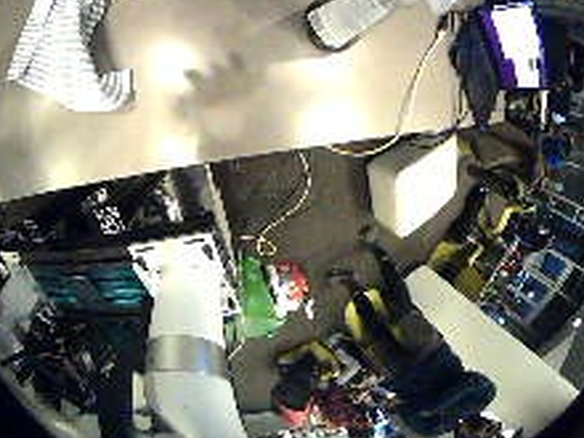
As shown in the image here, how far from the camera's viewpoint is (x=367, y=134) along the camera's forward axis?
0.344m

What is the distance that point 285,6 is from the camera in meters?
0.190

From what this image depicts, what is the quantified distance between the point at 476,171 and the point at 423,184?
3.243 feet

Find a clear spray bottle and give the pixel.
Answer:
[375, 3]

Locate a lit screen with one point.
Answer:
[513,41]

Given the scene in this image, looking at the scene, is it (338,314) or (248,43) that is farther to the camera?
(338,314)

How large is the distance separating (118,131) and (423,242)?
262.9cm

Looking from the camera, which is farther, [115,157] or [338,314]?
[338,314]

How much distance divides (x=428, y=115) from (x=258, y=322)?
1129mm

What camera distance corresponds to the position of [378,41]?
25.4 centimetres

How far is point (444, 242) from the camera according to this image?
231.2cm

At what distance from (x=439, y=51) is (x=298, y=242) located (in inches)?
50.08

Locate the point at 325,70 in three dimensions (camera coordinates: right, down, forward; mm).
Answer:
(55, -236, 261)

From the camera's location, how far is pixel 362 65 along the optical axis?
27.2cm

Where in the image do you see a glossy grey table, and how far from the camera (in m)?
[226, 99], 0.246 m

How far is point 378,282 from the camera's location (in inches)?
82.25

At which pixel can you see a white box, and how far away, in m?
(415, 181), 0.996 m

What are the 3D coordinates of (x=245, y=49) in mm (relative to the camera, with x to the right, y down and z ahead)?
(-70, -237, 214)

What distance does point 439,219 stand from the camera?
2.015 m

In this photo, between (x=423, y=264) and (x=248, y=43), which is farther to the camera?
(x=423, y=264)

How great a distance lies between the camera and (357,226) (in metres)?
1.511
